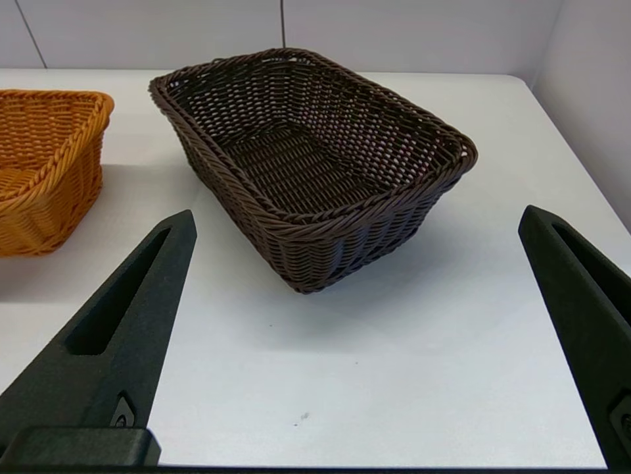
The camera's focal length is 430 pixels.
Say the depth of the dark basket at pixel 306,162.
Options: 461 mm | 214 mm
461 mm
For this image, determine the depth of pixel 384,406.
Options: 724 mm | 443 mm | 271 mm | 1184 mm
271 mm
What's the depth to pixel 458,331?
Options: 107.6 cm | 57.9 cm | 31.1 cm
31.1 cm
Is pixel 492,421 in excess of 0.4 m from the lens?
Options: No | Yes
No
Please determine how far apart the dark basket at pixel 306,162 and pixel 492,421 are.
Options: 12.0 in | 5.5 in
12.0 in
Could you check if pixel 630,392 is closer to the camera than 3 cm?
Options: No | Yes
No
